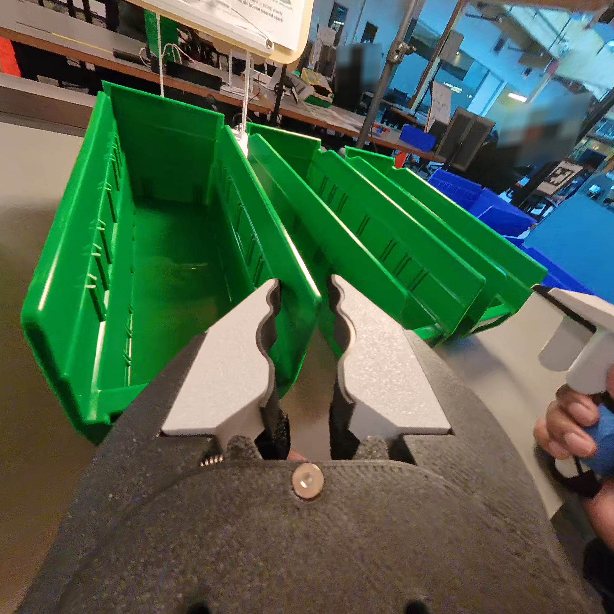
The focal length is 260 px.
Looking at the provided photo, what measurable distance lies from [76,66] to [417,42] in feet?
20.883

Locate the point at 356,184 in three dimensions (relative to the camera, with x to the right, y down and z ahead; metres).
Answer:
(0.057, -0.141, 0.296)

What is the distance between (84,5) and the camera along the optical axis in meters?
2.955

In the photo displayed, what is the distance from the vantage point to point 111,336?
140 mm

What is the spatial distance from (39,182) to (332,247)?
31.2 centimetres

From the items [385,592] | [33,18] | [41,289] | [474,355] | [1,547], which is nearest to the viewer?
[385,592]

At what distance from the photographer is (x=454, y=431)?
0.206 feet

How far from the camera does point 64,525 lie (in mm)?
48

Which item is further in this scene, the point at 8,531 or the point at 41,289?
the point at 8,531

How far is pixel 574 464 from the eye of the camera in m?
0.212

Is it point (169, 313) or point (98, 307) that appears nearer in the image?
point (98, 307)

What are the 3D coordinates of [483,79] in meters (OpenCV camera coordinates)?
(3.371, -4.363, 4.932)

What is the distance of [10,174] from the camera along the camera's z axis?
259 mm

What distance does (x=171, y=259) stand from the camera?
25.1 cm

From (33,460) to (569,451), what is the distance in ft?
1.193

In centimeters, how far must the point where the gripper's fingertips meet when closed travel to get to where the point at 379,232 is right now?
16.2

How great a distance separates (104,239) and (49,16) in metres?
2.203

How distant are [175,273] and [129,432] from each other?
204mm

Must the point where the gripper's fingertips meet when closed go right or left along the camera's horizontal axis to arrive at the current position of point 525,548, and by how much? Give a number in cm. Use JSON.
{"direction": "right", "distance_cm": 3.8}

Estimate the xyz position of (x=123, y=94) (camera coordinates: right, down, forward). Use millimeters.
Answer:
(-168, -195, 237)

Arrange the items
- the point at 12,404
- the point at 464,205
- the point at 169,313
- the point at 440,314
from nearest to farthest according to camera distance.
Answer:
the point at 12,404 → the point at 169,313 → the point at 440,314 → the point at 464,205

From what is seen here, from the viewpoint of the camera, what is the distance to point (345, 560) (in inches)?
1.61

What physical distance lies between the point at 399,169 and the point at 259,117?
5.156 feet

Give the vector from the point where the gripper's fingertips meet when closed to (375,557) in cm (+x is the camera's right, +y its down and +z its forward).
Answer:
(1.1, 5.6, -11.1)

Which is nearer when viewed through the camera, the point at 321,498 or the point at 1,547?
the point at 321,498

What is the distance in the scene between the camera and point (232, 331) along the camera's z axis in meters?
0.094

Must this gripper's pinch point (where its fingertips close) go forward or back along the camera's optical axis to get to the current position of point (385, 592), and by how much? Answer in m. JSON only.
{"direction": "back", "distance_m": 0.114}
